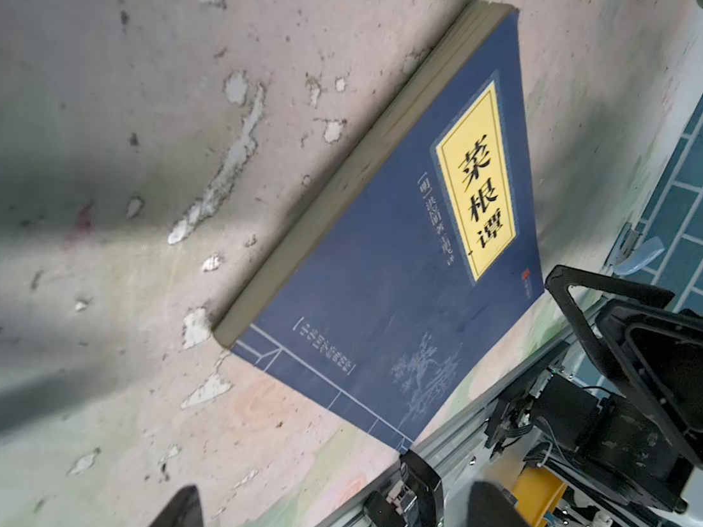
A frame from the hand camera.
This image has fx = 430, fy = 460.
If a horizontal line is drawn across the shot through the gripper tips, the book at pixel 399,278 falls above it.
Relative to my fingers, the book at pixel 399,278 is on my right.
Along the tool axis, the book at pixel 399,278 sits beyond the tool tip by 72 mm.
